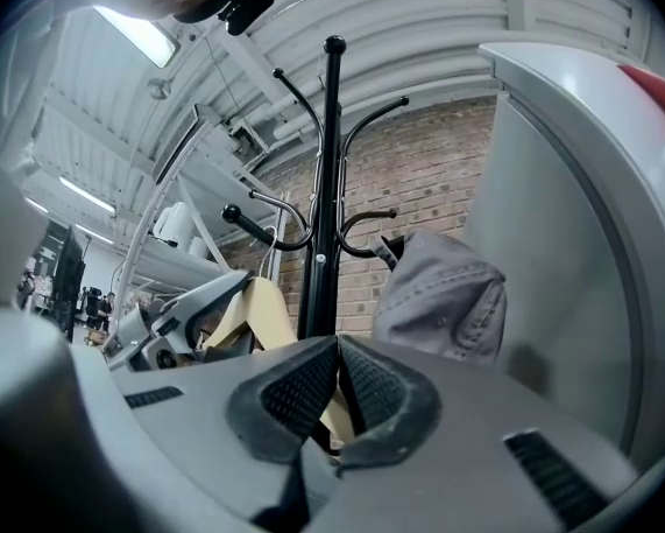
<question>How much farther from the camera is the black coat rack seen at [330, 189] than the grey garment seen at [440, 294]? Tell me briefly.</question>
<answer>My estimate is 0.11 metres.</answer>
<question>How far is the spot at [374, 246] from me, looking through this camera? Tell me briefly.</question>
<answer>It's 0.21 metres away.</answer>
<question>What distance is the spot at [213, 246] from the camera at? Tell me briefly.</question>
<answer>Approximately 0.61 metres.</answer>
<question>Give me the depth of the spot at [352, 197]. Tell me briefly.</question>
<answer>The spot at [352, 197] sits about 0.91 metres away.</answer>
